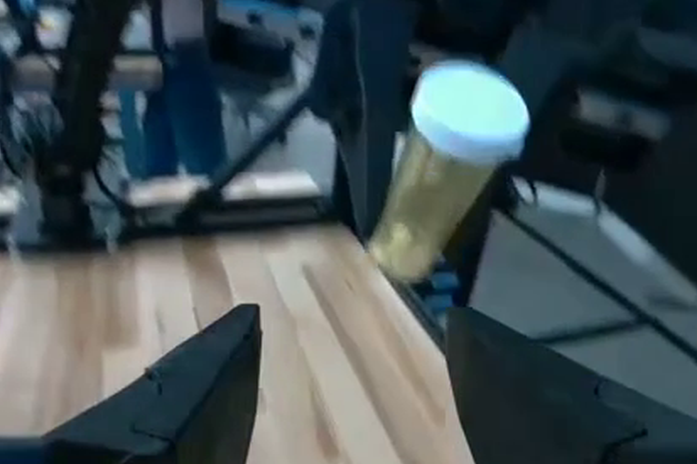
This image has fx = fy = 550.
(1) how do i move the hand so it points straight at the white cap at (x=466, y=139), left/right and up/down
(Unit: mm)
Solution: right 24 mm and up 34 mm
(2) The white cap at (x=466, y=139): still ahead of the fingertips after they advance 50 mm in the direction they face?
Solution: no
